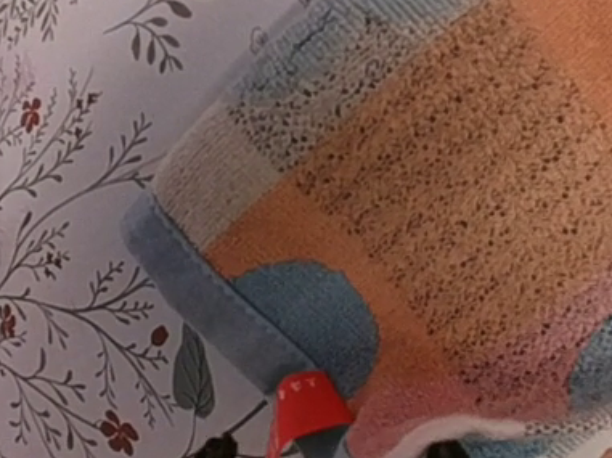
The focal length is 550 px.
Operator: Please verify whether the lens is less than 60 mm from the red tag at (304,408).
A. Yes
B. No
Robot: B
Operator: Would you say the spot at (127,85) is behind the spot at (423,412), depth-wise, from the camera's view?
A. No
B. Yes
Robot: B
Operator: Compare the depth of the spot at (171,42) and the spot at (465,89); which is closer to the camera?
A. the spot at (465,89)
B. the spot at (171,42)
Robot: A
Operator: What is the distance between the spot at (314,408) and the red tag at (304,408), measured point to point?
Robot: 2 mm
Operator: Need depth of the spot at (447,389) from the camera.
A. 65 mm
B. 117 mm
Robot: B
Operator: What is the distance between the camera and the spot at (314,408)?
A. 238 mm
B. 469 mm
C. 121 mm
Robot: C
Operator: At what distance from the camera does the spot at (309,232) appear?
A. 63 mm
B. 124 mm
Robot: B
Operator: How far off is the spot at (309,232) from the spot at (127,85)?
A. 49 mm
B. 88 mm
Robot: B
